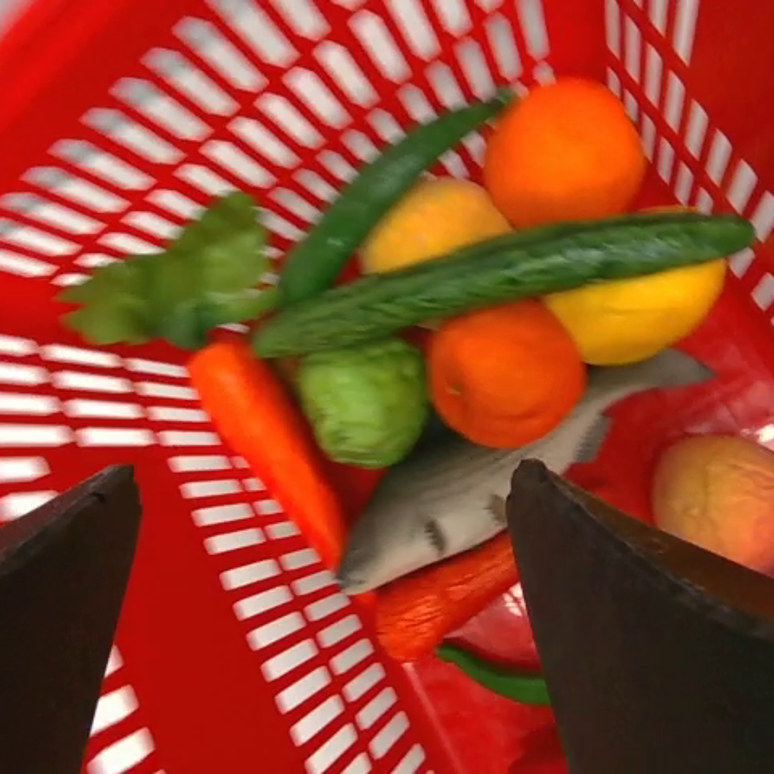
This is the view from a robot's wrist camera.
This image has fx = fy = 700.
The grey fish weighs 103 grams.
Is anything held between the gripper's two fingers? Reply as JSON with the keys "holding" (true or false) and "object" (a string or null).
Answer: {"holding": false, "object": null}
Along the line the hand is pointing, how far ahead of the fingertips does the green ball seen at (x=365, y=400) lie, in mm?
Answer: 129
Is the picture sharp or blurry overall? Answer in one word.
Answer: Blurry
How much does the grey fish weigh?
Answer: 103 grams
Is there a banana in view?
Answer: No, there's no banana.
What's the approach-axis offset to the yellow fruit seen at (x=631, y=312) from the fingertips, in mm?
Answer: 132
